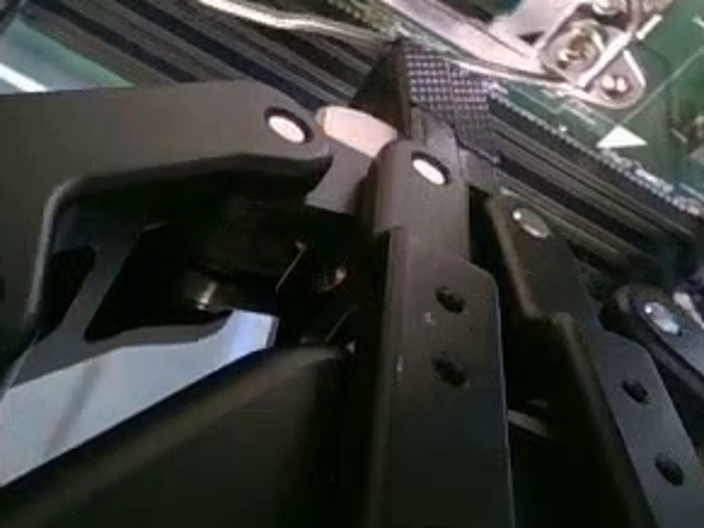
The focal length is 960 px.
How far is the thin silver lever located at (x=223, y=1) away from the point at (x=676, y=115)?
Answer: approximately 8.1 centimetres
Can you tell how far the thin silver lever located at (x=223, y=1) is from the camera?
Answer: approximately 16.3 centimetres
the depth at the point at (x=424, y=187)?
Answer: approximately 11.9 centimetres
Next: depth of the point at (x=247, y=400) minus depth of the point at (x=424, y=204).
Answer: approximately -3.5 centimetres
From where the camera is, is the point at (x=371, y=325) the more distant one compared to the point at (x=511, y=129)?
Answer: no
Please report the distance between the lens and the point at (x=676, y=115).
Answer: approximately 16.3 centimetres
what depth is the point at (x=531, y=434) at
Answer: approximately 9.2 centimetres
